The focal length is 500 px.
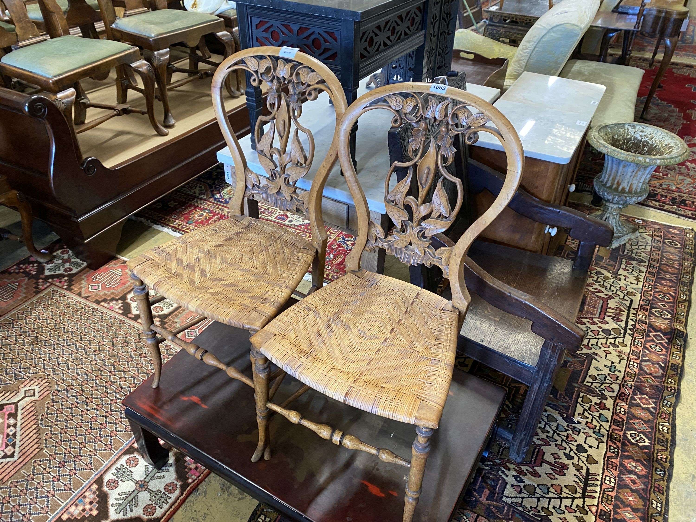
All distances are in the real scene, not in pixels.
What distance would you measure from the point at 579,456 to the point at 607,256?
47.6 inches

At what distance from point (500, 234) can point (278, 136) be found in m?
0.94

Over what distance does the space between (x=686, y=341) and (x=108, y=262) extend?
265 cm

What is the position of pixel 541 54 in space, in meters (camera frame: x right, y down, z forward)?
(1.02, -1.09, 2.65)

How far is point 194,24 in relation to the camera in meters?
2.95

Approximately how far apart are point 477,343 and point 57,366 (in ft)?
5.18

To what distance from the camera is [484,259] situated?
6.12 ft

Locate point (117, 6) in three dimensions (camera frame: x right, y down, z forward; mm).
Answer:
(-1636, -1804, 3562)

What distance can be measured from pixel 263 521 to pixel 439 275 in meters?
1.11

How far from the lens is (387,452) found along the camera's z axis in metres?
1.21

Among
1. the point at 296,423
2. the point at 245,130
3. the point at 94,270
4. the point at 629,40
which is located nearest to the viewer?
the point at 296,423

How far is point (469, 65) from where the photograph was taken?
3.51 meters

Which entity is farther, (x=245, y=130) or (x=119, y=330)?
(x=245, y=130)

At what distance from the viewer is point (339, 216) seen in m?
1.92

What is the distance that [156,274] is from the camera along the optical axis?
143 centimetres

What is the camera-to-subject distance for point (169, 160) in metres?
2.73

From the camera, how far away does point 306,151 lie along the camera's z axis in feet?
6.72

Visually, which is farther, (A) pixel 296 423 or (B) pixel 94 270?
(B) pixel 94 270

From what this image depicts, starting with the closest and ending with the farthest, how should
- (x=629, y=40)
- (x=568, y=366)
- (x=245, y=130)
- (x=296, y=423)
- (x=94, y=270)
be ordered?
(x=296, y=423) < (x=568, y=366) < (x=94, y=270) < (x=245, y=130) < (x=629, y=40)

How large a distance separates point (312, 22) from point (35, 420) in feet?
5.46

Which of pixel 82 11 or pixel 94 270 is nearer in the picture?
pixel 94 270

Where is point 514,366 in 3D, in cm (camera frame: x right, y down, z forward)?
(51, 33, 155)

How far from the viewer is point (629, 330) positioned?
7.08 feet
